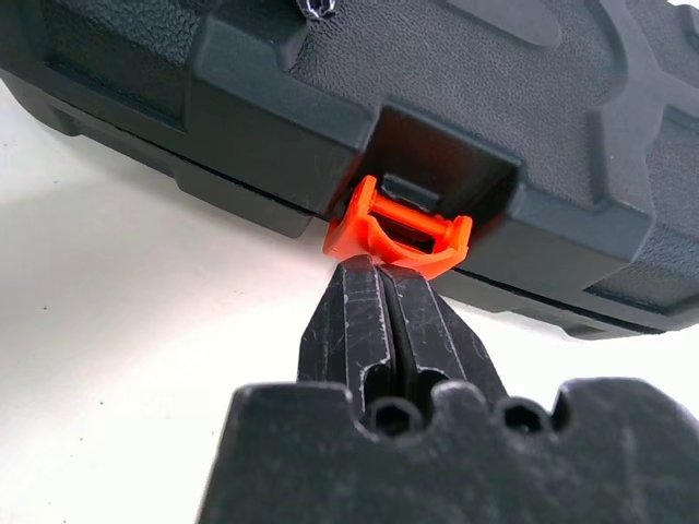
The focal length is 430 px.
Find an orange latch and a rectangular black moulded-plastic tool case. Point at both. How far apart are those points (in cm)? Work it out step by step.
Orange latch: pixel (355, 235), depth ≈ 9.8 cm
Rectangular black moulded-plastic tool case: pixel (540, 119), depth ≈ 10.2 cm
Offset in the image plane ≈ 5.2 cm
Depth offset = 10.2 − 9.8 = 0.4 cm
Total distance = √(offset in the image plane² + depth offset²) = √(5.2² + 0.4²) = 5.2 cm
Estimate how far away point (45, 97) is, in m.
0.101
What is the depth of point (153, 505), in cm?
10.2
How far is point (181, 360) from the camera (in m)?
0.115
